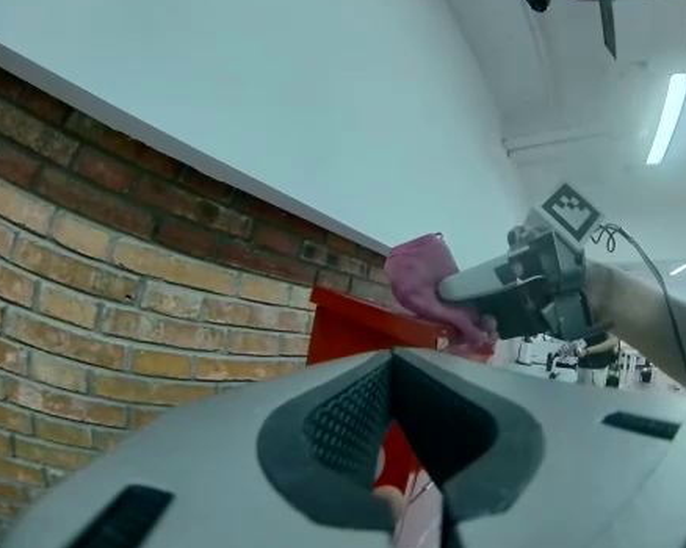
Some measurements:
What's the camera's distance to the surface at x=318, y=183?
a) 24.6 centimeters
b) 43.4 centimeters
b)
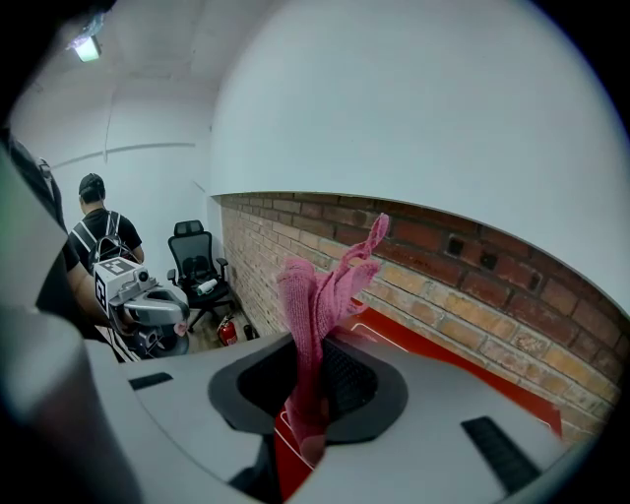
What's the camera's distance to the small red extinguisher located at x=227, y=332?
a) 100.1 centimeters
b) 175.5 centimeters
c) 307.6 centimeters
a)
